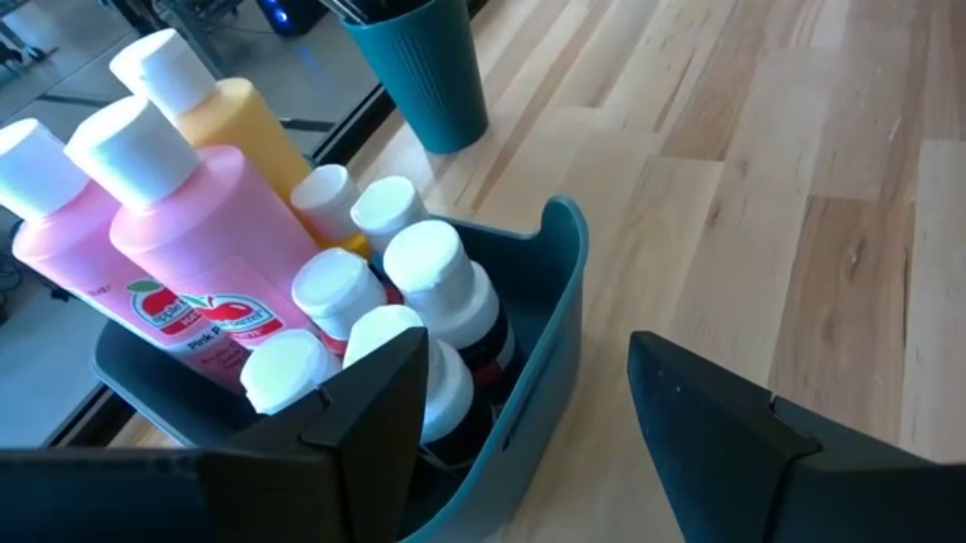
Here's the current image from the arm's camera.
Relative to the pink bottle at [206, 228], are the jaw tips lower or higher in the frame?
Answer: lower
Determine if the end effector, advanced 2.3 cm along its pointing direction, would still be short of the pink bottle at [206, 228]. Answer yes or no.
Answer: yes
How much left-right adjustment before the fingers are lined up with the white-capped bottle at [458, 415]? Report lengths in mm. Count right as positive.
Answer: -19
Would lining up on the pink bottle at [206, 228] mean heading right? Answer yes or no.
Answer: no
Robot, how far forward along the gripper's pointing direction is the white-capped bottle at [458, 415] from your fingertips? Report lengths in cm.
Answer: 3.8
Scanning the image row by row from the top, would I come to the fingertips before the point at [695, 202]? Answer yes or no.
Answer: no
